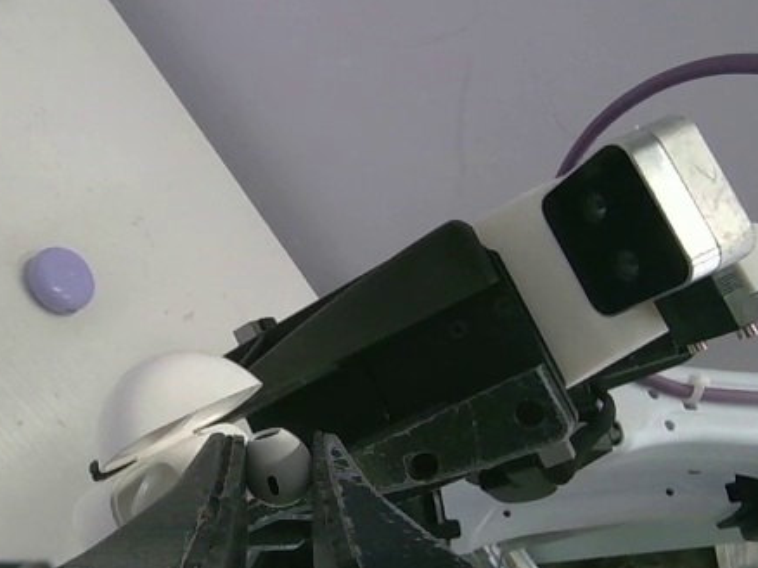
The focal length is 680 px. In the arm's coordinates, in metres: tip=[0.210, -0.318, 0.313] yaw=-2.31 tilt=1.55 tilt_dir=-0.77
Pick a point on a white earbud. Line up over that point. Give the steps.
White earbud: pixel (281, 466)
Where the gripper would land: (279, 447)
Offset right in the image ≈ -0.002 m
Offset up in the image ≈ -0.006 m
Image right, in the arm's axes = (cos(yaw), sin(yaw)) = (cos(-2.31), sin(-2.31)) = (-0.674, -0.739)
Image up, in the arm's axes = (-sin(yaw), cos(yaw)) = (0.739, -0.674)
Move = offset right × image right + offset up × image up = -0.002 × (-0.674, -0.739) + (-0.006) × (0.739, -0.674) = (-0.003, 0.006) m
New position = tip + move = (0.210, -0.318) + (-0.003, 0.006) = (0.207, -0.312) m
Length of the move = √((-0.003)² + 0.006²) = 0.007 m
Lined up before moving (within 0.02 m)? 0.007 < 0.02, so yes
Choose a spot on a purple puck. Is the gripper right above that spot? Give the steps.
Purple puck: pixel (57, 276)
Where the gripper would land: (279, 447)
Offset right in the image ≈ 0.040 m (measured parallel to the ground, though from here the point appears left of the landing spot)
Offset up in the image ≈ 0.265 m
Image right, in the arm's axes = (cos(yaw), sin(yaw)) = (cos(-2.31), sin(-2.31)) = (-0.674, -0.739)
Image up, in the arm's axes = (-sin(yaw), cos(yaw)) = (0.739, -0.674)
Move = offset right × image right + offset up × image up = 0.040 × (-0.674, -0.739) + 0.265 × (0.739, -0.674) = (0.169, -0.208) m
New position = tip + move = (0.210, -0.318) + (0.169, -0.208) = (0.379, -0.526) m
Length of the move = √(0.169² + (-0.208)²) = 0.268 m
Lined up (within 0.02 m)? 0.268 ≥ 0.02, so no
